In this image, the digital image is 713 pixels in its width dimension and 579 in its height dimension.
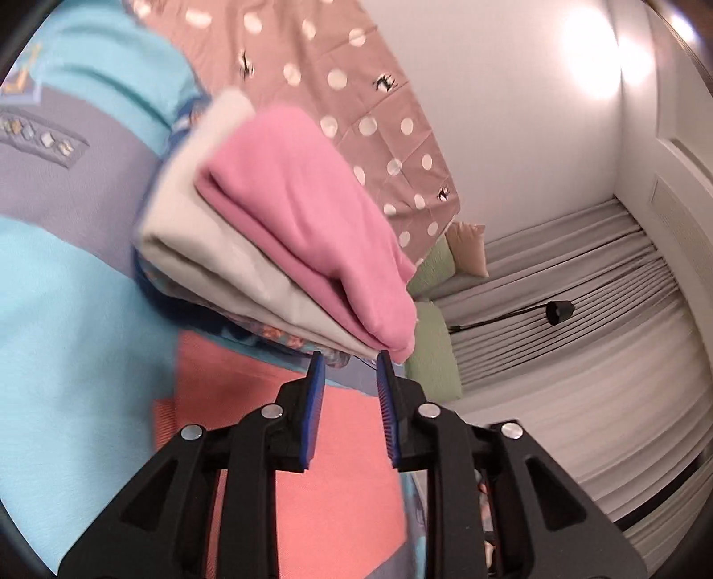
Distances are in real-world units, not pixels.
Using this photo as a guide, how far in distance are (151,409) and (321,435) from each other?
0.179m

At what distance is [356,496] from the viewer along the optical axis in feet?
0.826

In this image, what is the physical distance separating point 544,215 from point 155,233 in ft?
6.312

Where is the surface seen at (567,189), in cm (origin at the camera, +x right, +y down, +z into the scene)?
(131.6, -62.3, 122.1)

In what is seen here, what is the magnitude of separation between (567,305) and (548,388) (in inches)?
16.92

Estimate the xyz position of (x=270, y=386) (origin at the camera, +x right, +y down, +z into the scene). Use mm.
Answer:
(-69, 80, 210)

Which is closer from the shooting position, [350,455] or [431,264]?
[350,455]

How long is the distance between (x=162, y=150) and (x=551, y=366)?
159.8cm

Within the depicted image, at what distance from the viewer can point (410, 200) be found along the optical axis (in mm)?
1022

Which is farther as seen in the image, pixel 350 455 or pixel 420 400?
pixel 350 455

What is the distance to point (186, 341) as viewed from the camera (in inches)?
6.15

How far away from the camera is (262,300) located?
12.3cm

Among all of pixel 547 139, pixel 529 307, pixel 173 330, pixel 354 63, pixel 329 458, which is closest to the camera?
pixel 173 330

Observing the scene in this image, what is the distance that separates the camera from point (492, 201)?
1322 mm

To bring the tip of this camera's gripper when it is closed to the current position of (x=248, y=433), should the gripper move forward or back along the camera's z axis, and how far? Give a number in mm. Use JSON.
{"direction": "back", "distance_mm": 65}

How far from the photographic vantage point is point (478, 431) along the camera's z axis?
72 millimetres

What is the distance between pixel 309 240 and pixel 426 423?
0.292ft

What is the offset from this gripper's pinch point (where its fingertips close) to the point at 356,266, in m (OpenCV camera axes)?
(0.002, -0.047, 0.012)

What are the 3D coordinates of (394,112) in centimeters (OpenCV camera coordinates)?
(14.3, -61.9, 80.4)

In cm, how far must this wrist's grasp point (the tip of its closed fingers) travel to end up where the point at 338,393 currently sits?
20.8

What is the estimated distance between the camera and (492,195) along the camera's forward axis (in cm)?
128.9

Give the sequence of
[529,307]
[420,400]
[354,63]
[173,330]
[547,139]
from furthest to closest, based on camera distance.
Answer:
1. [529,307]
2. [547,139]
3. [354,63]
4. [173,330]
5. [420,400]

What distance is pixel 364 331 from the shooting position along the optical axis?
166mm

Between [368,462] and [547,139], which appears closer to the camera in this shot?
[368,462]

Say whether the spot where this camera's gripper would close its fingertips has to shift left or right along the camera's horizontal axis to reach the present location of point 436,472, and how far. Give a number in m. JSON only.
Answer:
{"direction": "right", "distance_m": 0.021}

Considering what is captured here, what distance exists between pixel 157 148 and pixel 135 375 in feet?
0.680

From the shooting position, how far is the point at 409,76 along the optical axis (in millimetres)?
778
